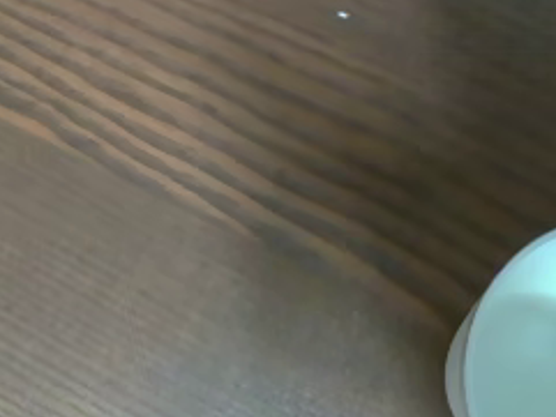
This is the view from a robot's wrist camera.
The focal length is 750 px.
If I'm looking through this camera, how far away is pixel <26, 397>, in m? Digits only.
0.262
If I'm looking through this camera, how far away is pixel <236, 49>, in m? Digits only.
0.291
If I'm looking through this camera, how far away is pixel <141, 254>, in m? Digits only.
0.273
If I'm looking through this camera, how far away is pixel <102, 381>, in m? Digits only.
0.263
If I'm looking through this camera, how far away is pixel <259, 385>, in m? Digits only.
0.261
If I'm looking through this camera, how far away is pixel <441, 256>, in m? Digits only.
0.270
